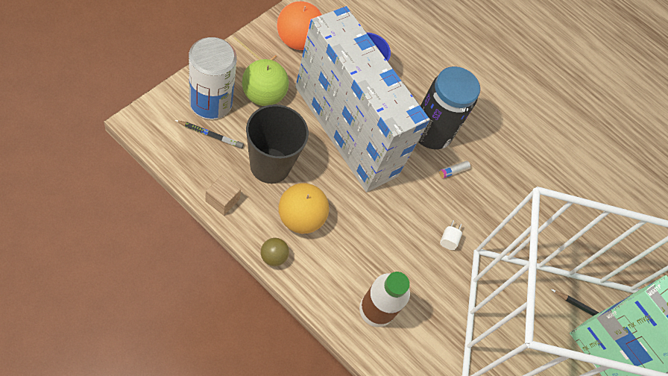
the box near 358,98–the jar near 448,105 distance ... 0.144 m
the ball near 274,251 depth (from camera) ... 0.943 m
the box near 358,98 depth from viewpoint ... 0.948 m
the pencil near 212,133 depth ... 1.041 m
sensor-to-jar near 448,105 distance ... 1.007 m
